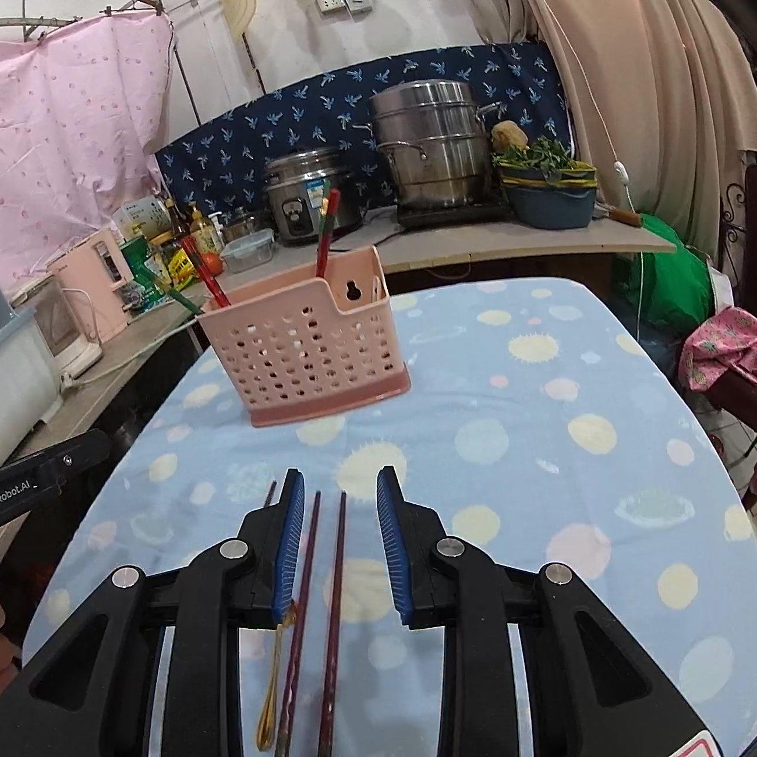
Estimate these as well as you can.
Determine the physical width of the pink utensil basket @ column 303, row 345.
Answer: I'd put it at 178 mm.
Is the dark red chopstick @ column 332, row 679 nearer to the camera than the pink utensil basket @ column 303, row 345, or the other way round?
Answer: The dark red chopstick is nearer the lens.
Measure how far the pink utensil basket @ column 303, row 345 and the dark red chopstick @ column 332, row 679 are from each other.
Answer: 281 mm or so.
